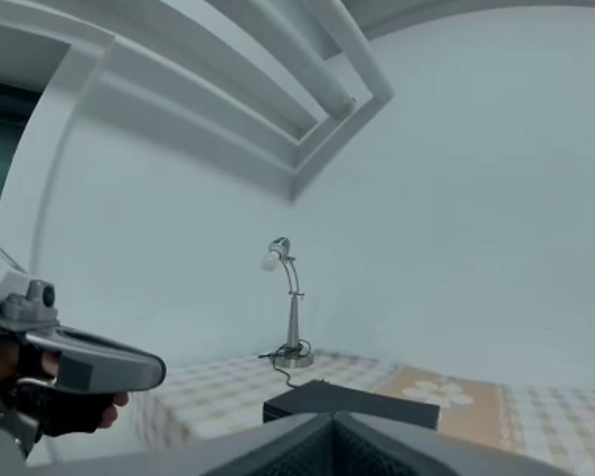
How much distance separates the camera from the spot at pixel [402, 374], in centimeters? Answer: Approximately 60.2 centimeters.
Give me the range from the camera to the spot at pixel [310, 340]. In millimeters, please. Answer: 948 millimeters.
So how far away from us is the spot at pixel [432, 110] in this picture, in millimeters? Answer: The camera is 841 millimeters from the spot at pixel [432, 110].
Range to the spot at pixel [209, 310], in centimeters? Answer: That's 82.6 centimeters.
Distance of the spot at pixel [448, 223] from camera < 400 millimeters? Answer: nope
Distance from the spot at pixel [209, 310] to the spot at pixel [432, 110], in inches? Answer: It comes to 45.4 inches.
